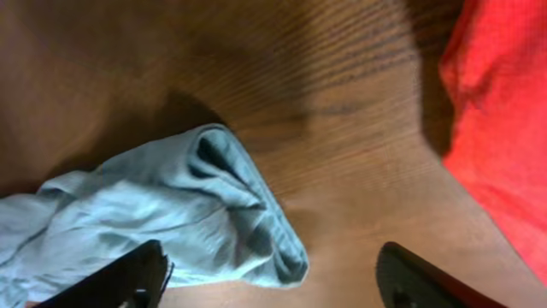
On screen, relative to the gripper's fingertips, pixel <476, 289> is lower.
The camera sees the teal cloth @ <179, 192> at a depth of 15 centimetres.
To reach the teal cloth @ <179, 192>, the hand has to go left.
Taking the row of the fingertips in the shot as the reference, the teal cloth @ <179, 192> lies above it.
